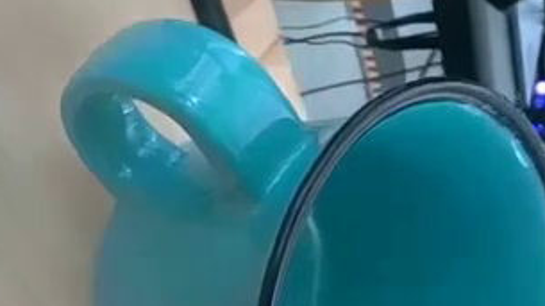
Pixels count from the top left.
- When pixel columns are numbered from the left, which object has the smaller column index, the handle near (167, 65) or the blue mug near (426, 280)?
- the handle
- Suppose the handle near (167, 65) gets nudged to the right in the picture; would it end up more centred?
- yes
